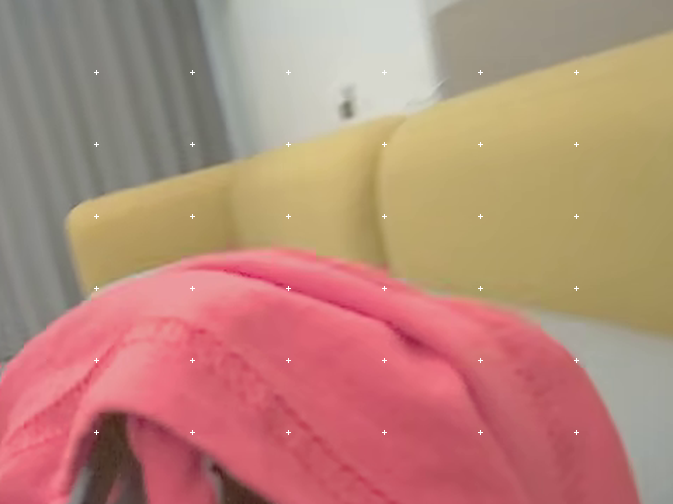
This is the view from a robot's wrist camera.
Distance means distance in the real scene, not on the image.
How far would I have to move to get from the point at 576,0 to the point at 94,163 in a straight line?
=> 2.51 meters
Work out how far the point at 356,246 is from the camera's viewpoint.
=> 1.71 meters
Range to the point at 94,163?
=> 3.37 meters
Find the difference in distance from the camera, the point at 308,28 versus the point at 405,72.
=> 0.49 meters
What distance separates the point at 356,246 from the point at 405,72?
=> 0.55 meters
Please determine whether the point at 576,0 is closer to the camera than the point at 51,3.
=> Yes
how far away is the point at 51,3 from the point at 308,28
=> 1.54 meters
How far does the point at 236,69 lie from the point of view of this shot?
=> 3.30 meters
